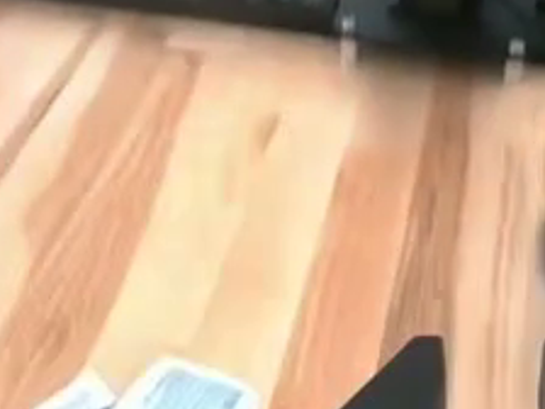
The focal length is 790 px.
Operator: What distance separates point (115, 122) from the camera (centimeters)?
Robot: 49.1cm
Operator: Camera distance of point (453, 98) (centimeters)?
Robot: 48.8cm
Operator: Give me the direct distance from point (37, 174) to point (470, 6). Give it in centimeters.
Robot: 28.0cm
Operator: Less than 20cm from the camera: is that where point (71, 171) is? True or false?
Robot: False
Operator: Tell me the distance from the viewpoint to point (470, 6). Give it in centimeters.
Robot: 49.9cm
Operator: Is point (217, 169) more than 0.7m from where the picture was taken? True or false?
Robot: False
